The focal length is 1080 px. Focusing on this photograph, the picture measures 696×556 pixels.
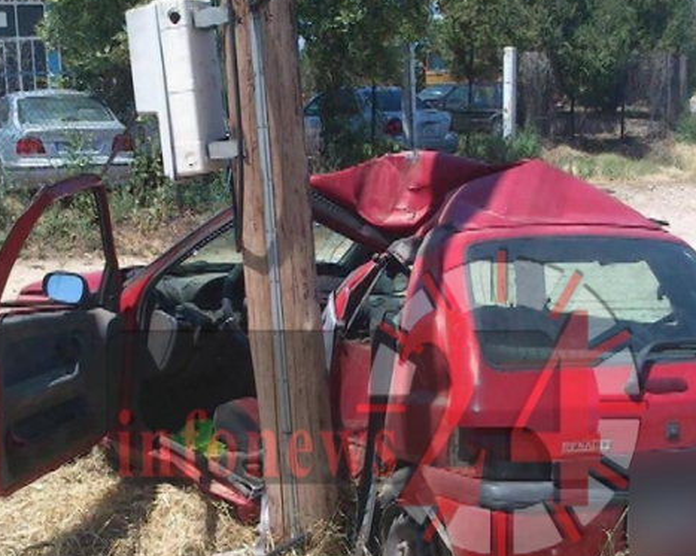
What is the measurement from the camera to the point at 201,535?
15.9 ft

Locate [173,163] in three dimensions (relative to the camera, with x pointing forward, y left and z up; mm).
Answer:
(4283, 692, 455)

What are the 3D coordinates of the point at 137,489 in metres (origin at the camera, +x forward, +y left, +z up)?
(5.31, 1.04, -1.05)

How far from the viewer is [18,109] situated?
1270cm

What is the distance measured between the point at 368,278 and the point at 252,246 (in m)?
0.55

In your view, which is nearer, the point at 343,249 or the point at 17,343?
the point at 17,343

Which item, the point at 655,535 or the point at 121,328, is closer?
the point at 655,535

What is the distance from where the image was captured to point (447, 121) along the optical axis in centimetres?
2029

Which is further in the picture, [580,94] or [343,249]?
[580,94]

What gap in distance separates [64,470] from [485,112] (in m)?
18.6

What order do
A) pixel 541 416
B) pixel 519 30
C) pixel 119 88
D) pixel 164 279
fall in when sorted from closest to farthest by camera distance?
pixel 541 416 < pixel 164 279 < pixel 119 88 < pixel 519 30

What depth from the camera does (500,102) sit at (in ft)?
77.3

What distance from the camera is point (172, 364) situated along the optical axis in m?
5.36

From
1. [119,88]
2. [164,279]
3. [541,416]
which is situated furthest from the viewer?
[119,88]

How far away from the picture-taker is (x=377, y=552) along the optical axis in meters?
4.46

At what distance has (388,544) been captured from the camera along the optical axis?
169 inches

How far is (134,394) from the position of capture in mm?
5195

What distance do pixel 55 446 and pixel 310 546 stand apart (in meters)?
1.19

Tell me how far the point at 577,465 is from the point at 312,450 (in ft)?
4.22

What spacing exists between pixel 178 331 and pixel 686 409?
8.53 feet

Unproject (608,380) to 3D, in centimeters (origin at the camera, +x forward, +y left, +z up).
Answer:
(370, -89, -35)

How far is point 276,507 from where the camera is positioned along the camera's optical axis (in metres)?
4.56

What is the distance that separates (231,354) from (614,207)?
83.9 inches
